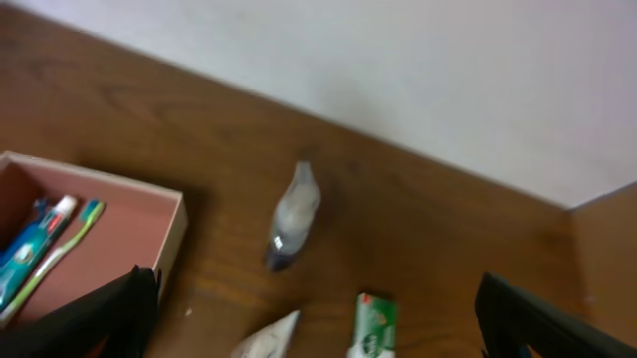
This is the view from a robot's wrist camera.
For reaching the bottle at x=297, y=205, does the toothpaste tube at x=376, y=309 go up or down in the picture? Format: JSON
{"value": "up"}

Compared with 20 millimeters, is the bottle wider? Format: JSON
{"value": true}

